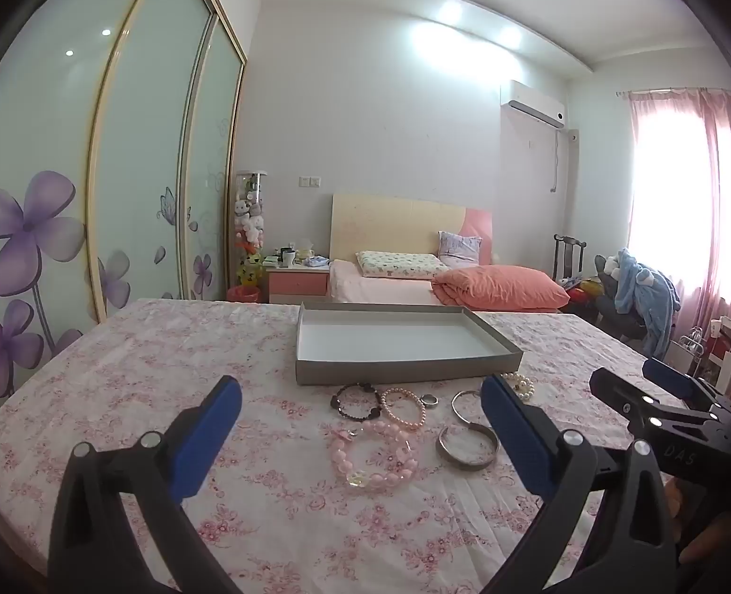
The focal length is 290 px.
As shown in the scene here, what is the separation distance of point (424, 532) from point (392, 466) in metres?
0.075

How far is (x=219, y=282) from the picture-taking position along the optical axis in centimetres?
211.3

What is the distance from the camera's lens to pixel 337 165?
7.386 ft

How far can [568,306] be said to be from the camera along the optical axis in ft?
6.619

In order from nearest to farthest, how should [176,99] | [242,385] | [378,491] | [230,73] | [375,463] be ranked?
[378,491] < [375,463] < [242,385] < [176,99] < [230,73]

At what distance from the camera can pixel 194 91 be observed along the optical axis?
111.8 centimetres

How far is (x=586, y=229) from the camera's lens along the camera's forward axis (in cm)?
238.3

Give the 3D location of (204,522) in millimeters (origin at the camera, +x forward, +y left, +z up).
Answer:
(141, 120, -169)

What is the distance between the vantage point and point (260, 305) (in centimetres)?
57.8

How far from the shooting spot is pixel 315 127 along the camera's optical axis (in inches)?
83.21

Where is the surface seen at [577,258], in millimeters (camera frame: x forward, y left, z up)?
(2415, -2219, 405)

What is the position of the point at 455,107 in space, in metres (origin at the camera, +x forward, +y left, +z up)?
(2.218, -0.857, 1.790)

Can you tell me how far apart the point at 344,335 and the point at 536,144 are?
10.605 feet

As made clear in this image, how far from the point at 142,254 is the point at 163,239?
0.701 feet

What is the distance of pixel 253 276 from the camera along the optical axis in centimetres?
217.1

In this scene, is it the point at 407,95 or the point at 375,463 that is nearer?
the point at 375,463

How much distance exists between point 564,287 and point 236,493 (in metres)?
2.750

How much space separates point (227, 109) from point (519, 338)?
2415 mm

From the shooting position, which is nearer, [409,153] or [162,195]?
[162,195]

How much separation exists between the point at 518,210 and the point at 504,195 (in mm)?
236

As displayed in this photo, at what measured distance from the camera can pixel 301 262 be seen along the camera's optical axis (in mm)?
2210

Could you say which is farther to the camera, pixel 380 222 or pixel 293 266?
pixel 380 222

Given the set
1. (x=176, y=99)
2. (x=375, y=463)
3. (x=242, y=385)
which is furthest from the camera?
(x=176, y=99)
